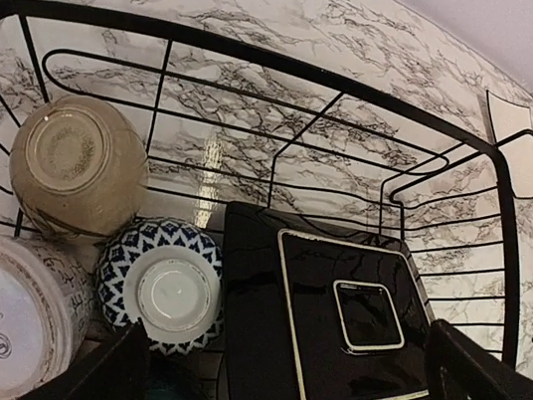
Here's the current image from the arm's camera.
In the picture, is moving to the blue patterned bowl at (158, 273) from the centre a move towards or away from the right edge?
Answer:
Away from
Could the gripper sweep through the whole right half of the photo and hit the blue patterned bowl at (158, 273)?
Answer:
No
